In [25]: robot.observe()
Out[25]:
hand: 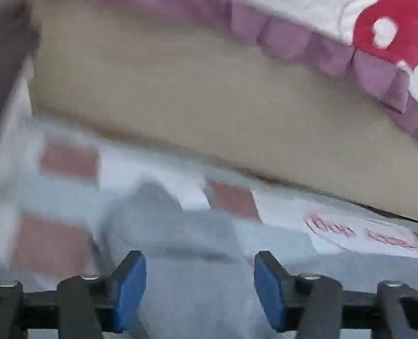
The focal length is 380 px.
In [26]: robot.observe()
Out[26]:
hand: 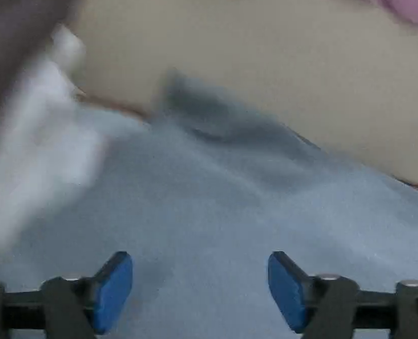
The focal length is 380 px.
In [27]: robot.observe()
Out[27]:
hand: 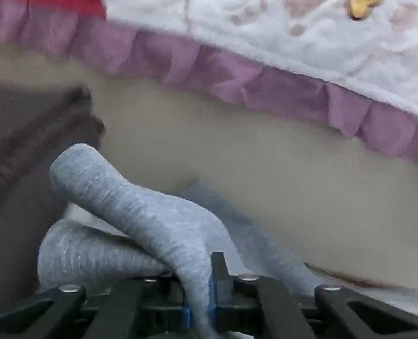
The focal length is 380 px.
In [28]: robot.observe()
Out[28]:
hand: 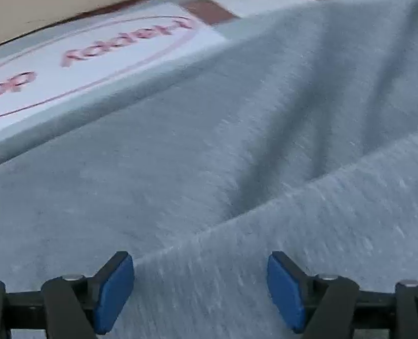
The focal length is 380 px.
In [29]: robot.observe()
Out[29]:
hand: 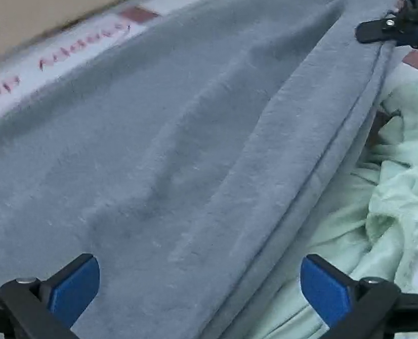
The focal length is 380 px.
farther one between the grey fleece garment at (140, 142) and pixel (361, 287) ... The grey fleece garment at (140, 142)
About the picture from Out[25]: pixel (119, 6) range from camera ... 14.9 inches
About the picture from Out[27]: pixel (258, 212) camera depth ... 15.8 inches
